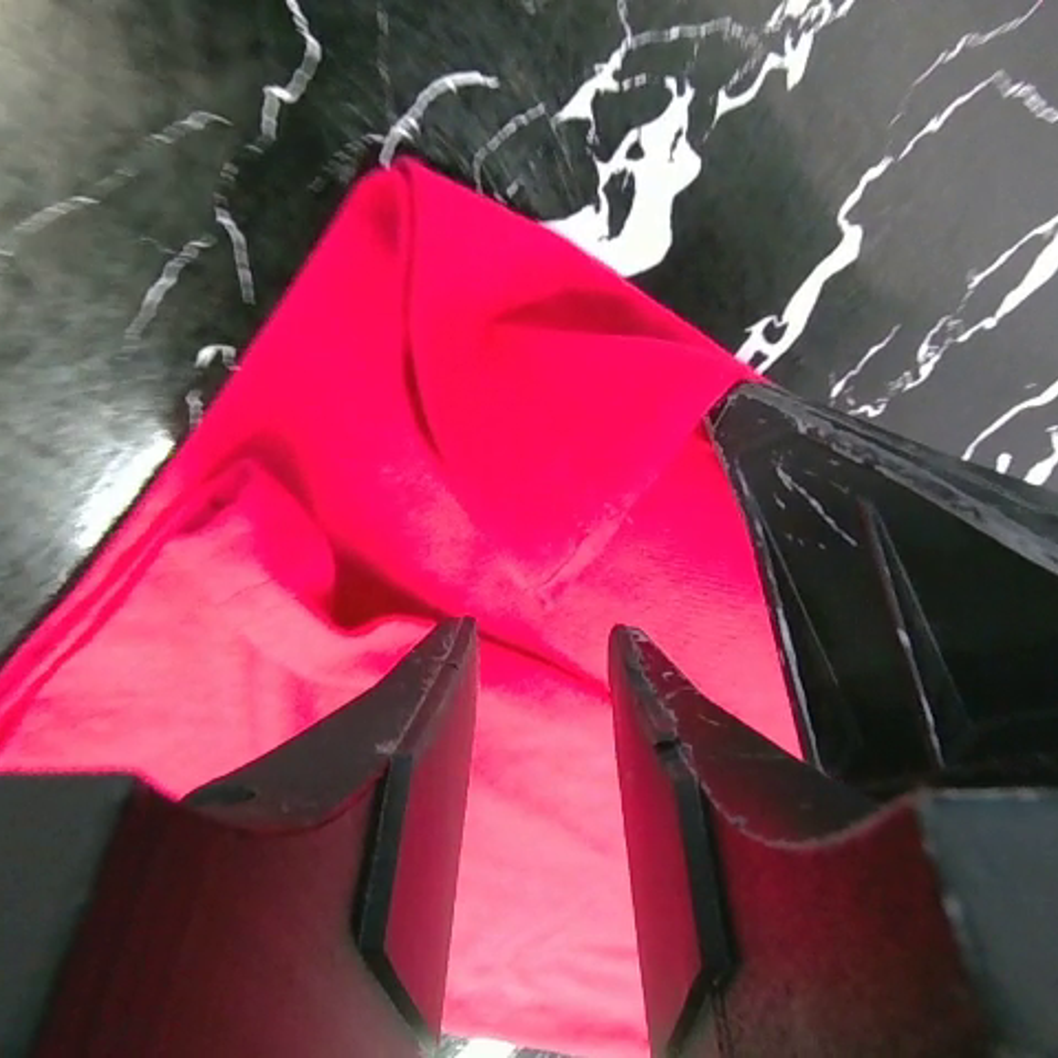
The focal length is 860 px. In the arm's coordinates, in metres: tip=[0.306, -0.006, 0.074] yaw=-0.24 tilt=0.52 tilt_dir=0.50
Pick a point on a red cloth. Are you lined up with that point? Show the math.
Red cloth: pixel (455, 430)
Where the gripper would land: (443, 499)
Error right in the image: about 0.000 m
Error up in the image: about 0.021 m
Image right, in the arm's axes = (cos(yaw), sin(yaw)) = (cos(-0.24), sin(-0.24)) = (0.971, -0.238)
Image up, in the arm's axes = (-sin(yaw), cos(yaw)) = (0.238, 0.971)
Move = error right * image right + error up * image up = 0.000 * (0.971, -0.238) + 0.021 * (0.238, 0.971) = (0.005, 0.020) m
Goal = tip + move = (0.306, -0.006) + (0.005, 0.020) = (0.311, 0.014) m
Distance to move = sqrt(0.005^2 + 0.020^2) = 0.021 m
Lined up (within 0.02 m)? 0.021 >= 0.02, so no
